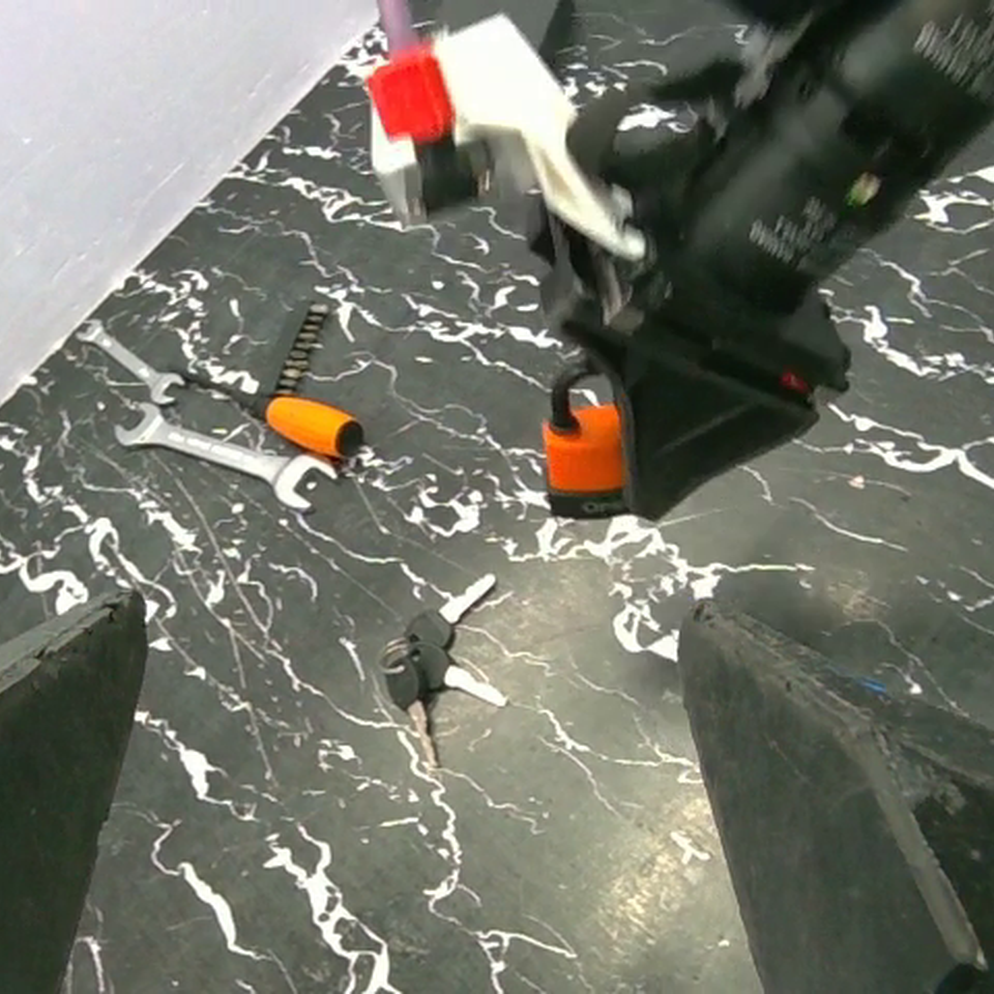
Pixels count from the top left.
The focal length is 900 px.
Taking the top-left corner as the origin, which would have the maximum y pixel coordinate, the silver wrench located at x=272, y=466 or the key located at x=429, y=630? the key
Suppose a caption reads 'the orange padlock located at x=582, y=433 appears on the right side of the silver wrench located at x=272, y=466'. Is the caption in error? no
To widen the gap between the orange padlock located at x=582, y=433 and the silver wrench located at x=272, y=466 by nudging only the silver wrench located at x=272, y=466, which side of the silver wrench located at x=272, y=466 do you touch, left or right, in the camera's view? right
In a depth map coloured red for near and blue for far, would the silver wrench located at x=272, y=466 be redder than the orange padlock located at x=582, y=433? no
